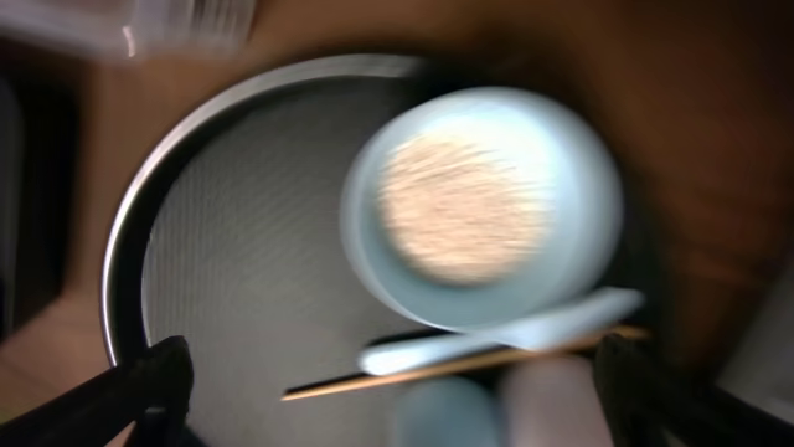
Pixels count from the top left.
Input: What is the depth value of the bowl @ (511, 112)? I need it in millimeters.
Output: The bowl @ (511, 112) lies at roughly 204 mm from the camera.
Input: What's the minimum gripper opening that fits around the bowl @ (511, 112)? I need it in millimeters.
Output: The bowl @ (511, 112) is approximately 166 mm in width.
